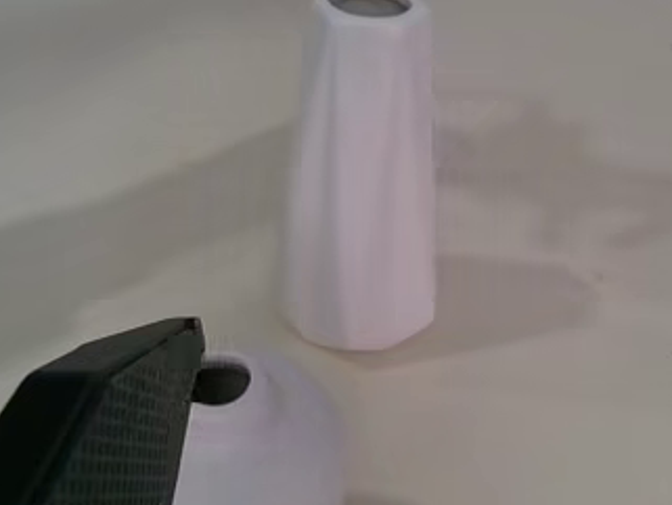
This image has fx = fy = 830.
In this picture, how far from the camera is the point at (9, 462)? Answer in a sentence. Its depth is about 0.068 m.
What's the distance from my viewpoint to the point at (626, 218)? Tell me briefly. Looks like 0.444 m.
If you measured from the camera, how much farther would the point at (45, 210) be than the point at (183, 330)? Tell me briefly. Estimated 0.324 m.
Please estimate how far the point at (626, 218) lies from the point at (183, 330). Tell me briefly. Close to 0.388 m.
What's the camera depth reading for the point at (616, 191)? Answer in a sentence. That's 0.465 m.
is the point at (304, 330) closer than 0.8 m to the camera
Return a boolean. True
